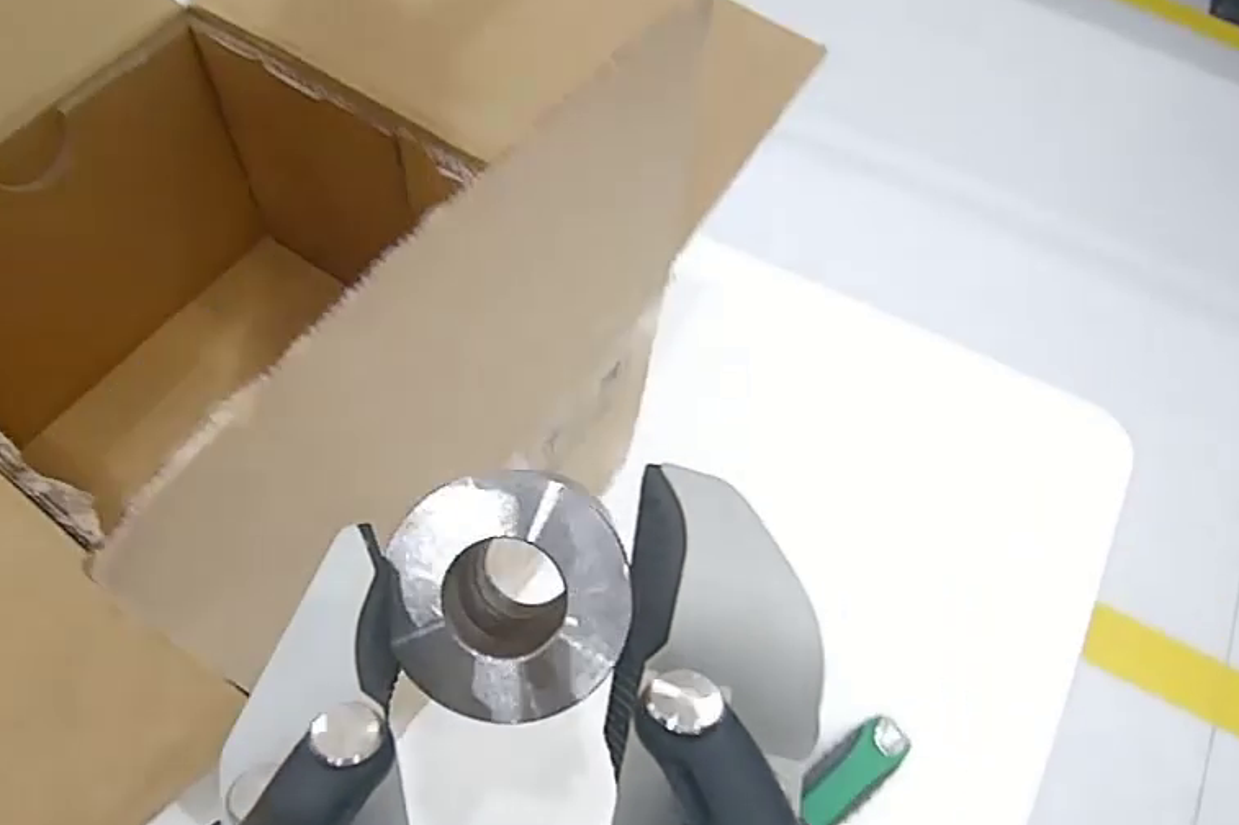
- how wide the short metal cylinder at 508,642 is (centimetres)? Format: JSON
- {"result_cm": 3.4}
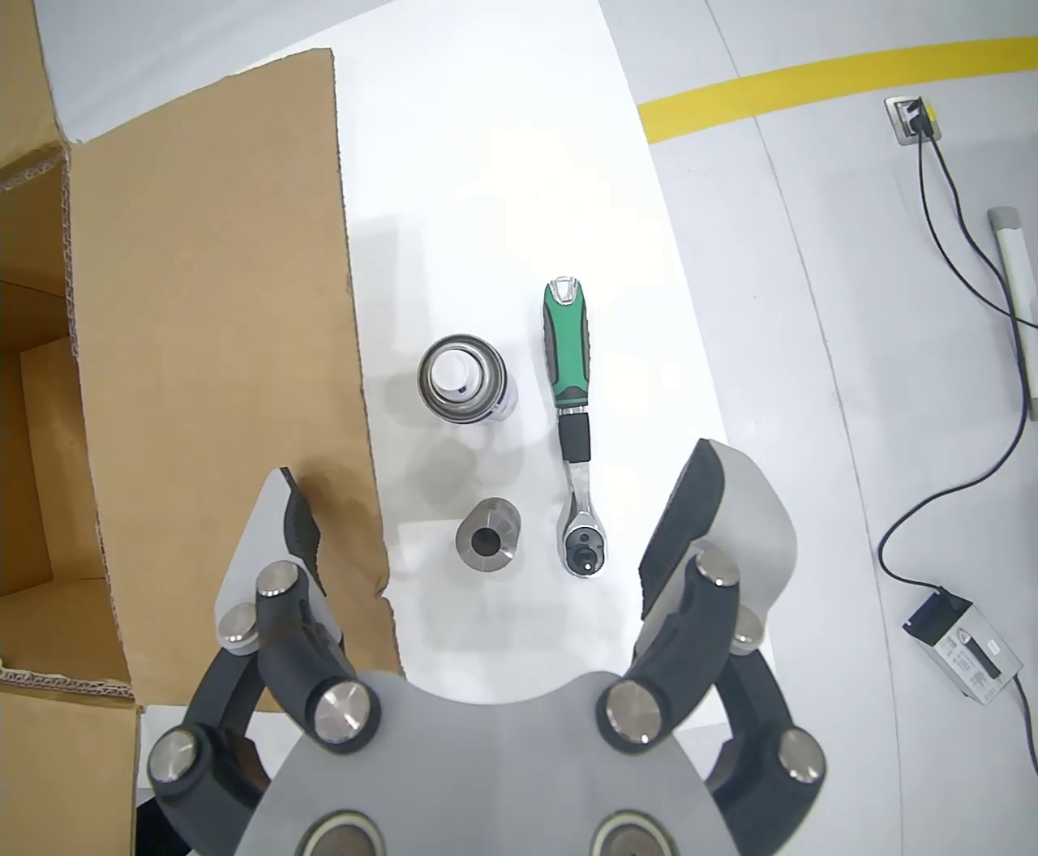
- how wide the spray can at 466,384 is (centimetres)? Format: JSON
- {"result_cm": 4.5}
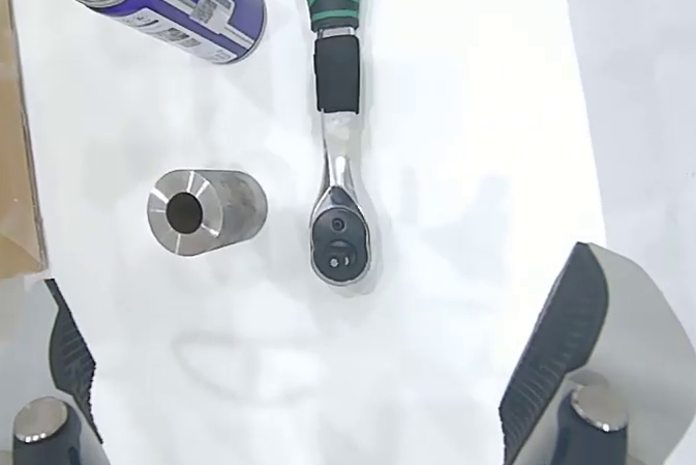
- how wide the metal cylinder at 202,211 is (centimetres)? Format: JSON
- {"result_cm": 3.5}
